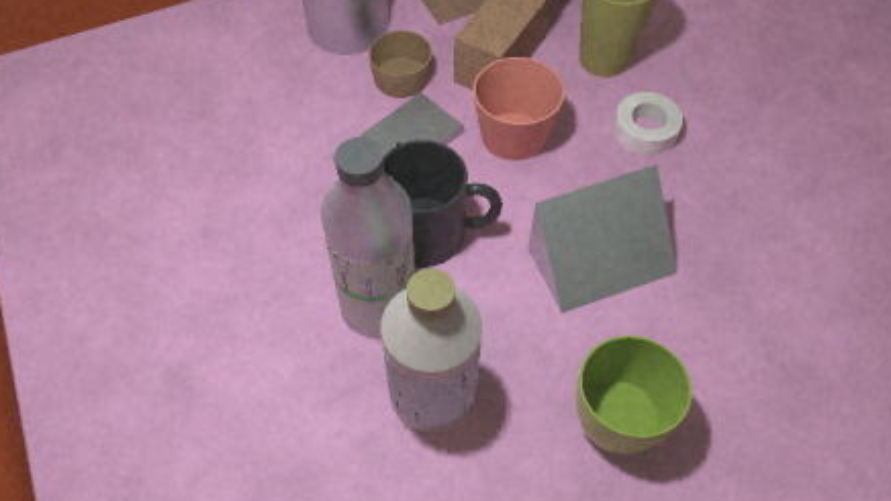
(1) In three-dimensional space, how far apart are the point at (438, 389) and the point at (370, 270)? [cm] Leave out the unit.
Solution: 9.5
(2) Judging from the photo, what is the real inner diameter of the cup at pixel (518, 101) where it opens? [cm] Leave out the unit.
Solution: 7.5
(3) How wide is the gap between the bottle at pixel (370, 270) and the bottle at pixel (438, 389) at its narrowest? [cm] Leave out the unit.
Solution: 2.5
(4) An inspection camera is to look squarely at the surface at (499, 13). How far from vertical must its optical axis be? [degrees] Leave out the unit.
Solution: 0
